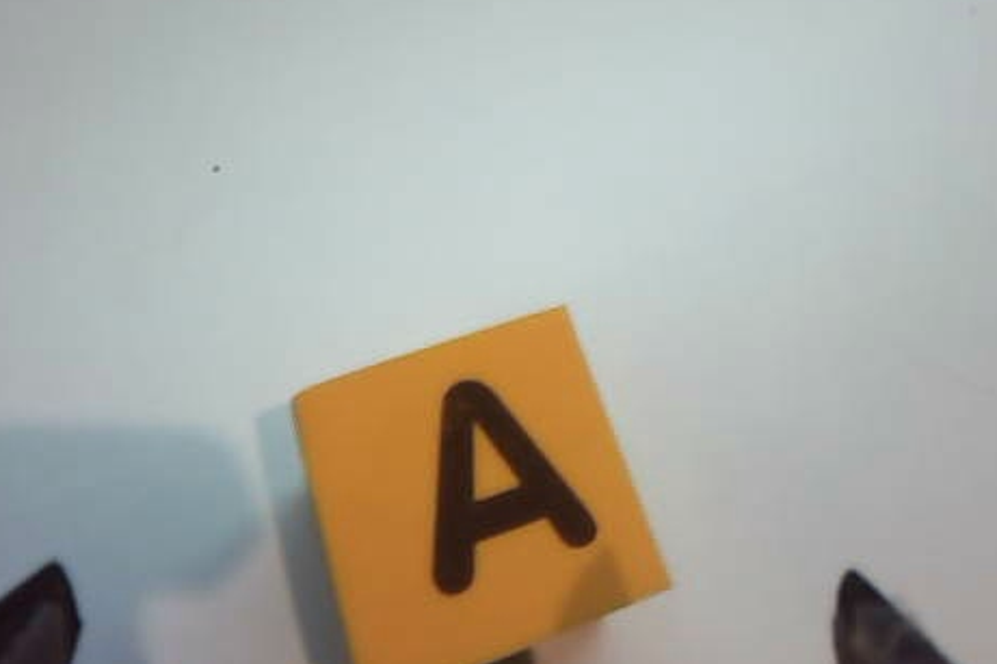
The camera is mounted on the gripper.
* **finger-to-block at x=479, y=502 gap:** 0.060m
